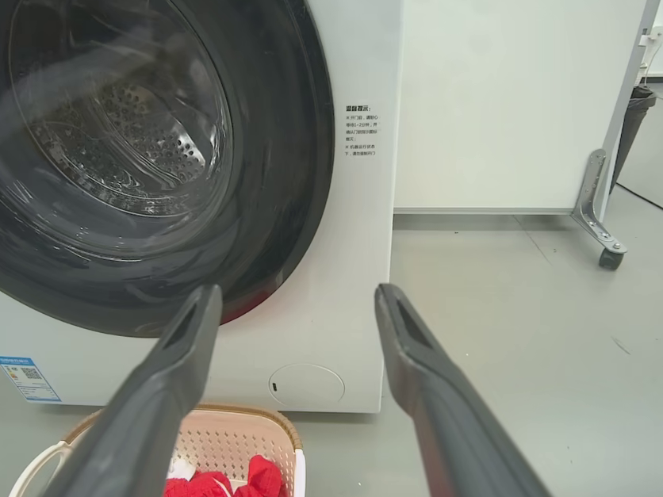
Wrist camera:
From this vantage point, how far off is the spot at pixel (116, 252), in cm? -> Approx. 44.0 cm
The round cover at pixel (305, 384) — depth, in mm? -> Approx. 540 mm
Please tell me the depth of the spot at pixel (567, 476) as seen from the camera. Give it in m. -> Approx. 0.520 m
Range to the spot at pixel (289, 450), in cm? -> Approx. 42.9 cm
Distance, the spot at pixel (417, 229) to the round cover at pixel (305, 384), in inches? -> Approx. 29.8 in
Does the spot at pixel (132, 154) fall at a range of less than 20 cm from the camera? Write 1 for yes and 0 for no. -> 0
